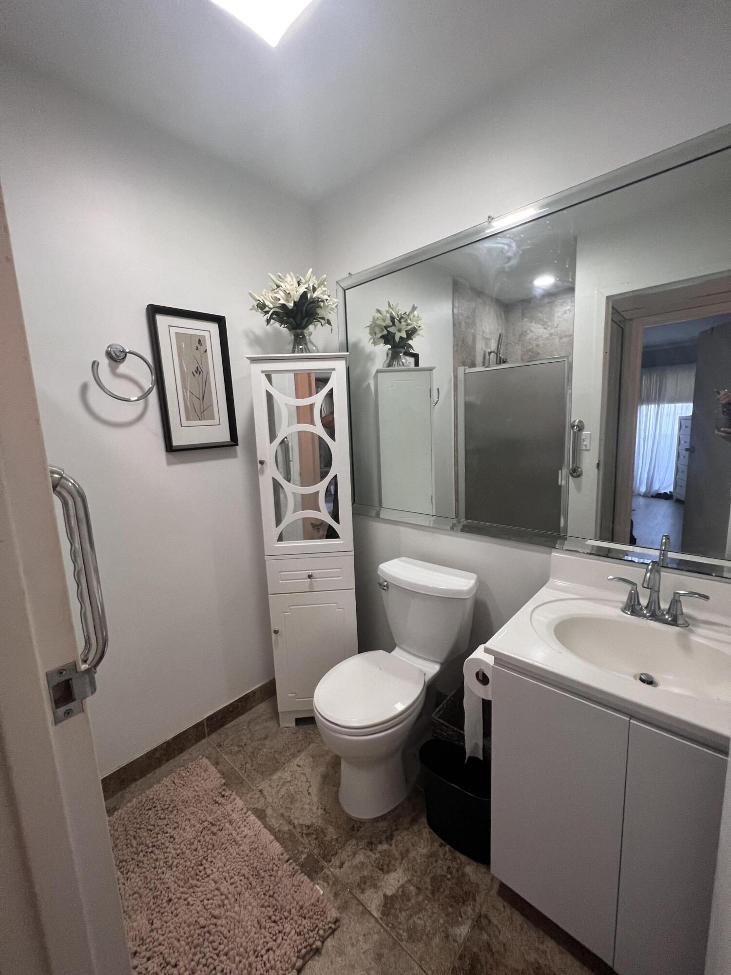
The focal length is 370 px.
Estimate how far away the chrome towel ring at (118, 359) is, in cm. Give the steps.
Endpoints: (91, 373), (154, 373)
Actual size ~ 22.5 cm
Apparent size = 154 - 91 = 63 px
Depth = focal length * actual size / apparent size = 370 * 22.5 / 63 = 132.1 cm
